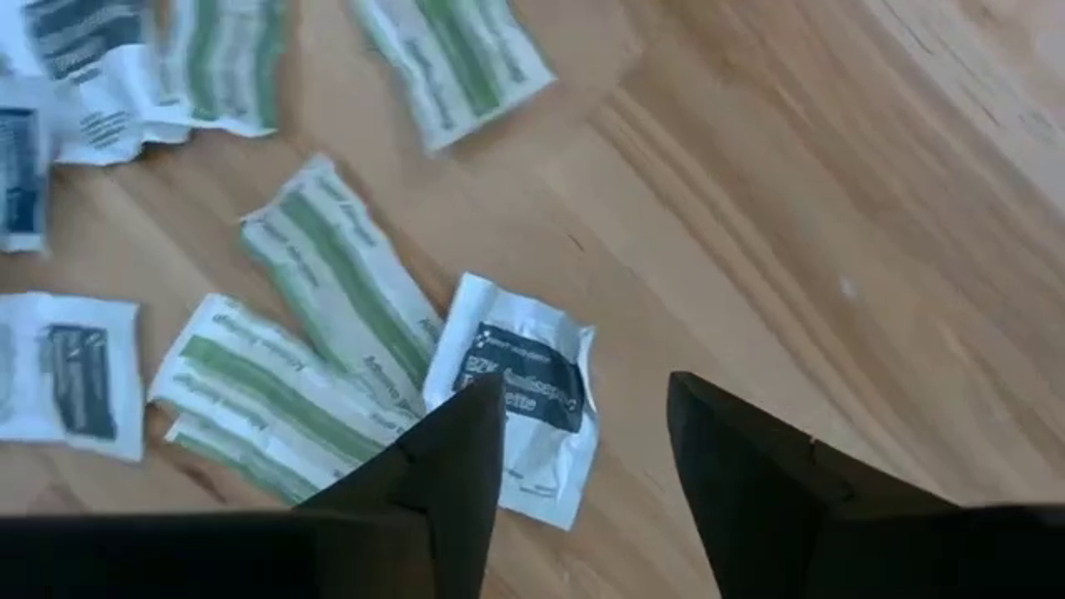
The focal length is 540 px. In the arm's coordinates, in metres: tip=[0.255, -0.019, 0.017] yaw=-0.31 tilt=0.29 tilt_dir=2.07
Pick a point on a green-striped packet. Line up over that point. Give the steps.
Green-striped packet: at (312, 235)
Going straight down, the gripper lands at: (607, 355)
Gap right in the image ≈ -0.079 m
Gap up in the image ≈ 0.029 m
Image right, in the arm's axes = (cos(yaw), sin(yaw)) = (cos(-0.31), sin(-0.31)) = (0.952, -0.305)
Image up, in the arm's axes = (-sin(yaw), cos(yaw)) = (0.305, 0.952)
Move = gap right · image right + gap up · image up = -0.079 · (0.952, -0.305) + 0.029 · (0.305, 0.952) = (-0.066, 0.052) m
New position = tip + move = (0.255, -0.019) + (-0.066, 0.052) = (0.189, 0.033) m
Distance to move = √((-0.066)² + 0.052²) = 0.084 m
Lined up to begin with (within 0.02 m)? 0.084 ≥ 0.02, so no
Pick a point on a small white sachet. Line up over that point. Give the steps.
Small white sachet: at (72, 400)
Going straight down, the gripper lands at: (607, 355)
Gap right in the image ≈ -0.162 m
Gap up in the image ≈ -0.021 m
Image right, in the arm's axes = (cos(yaw), sin(yaw)) = (cos(-0.31), sin(-0.31)) = (0.952, -0.305)
Image up, in the arm's axes = (-sin(yaw), cos(yaw)) = (0.305, 0.952)
Move = gap right · image right + gap up · image up = -0.162 · (0.952, -0.305) + (-0.021) · (0.305, 0.952) = (-0.161, 0.029) m
New position = tip + move = (0.255, -0.019) + (-0.161, 0.029) = (0.094, 0.010) m
Distance to move = √((-0.161)² + 0.029²) = 0.164 m
Lined up to begin with (within 0.02 m)? 0.164 ≥ 0.02, so no
